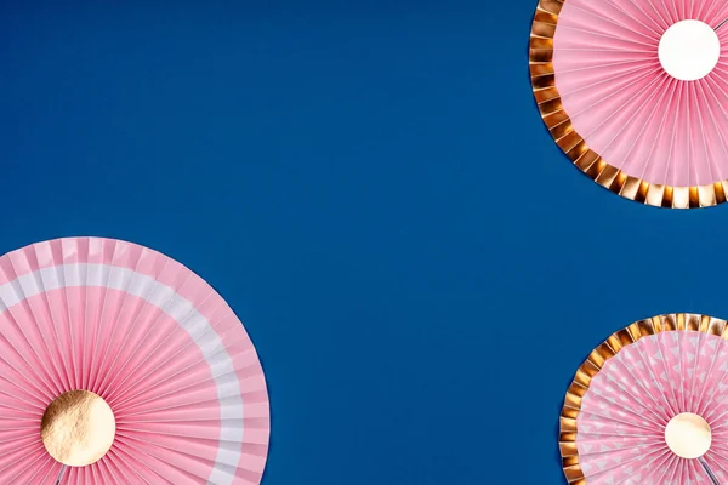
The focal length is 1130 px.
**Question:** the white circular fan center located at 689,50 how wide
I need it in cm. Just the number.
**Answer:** 4

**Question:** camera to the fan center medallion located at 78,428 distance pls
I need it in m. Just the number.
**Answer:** 0.70

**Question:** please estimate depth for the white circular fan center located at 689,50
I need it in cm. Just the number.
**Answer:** 72

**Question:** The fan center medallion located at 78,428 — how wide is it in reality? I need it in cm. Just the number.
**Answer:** 5

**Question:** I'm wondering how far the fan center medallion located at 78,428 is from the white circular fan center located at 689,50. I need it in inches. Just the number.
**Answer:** 18

